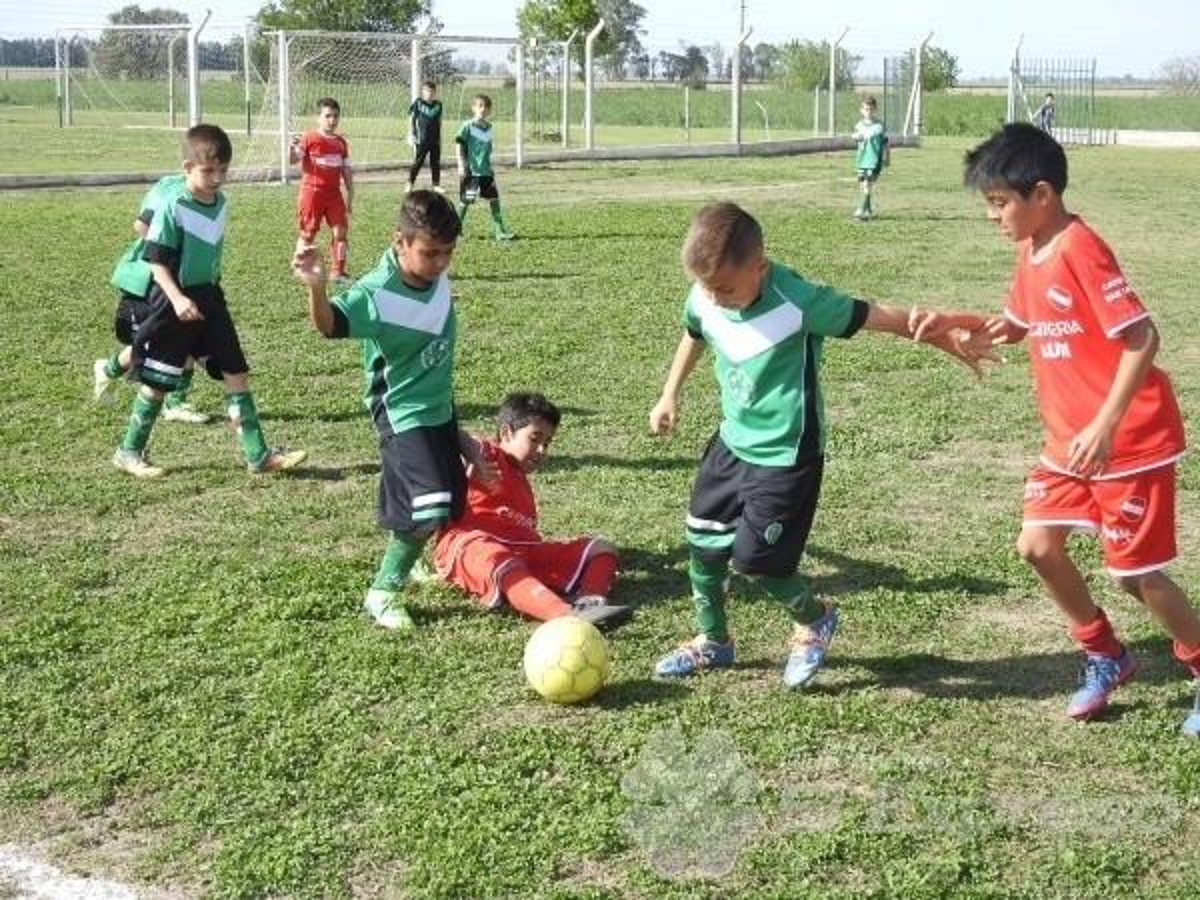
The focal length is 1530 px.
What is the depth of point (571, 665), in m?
4.641
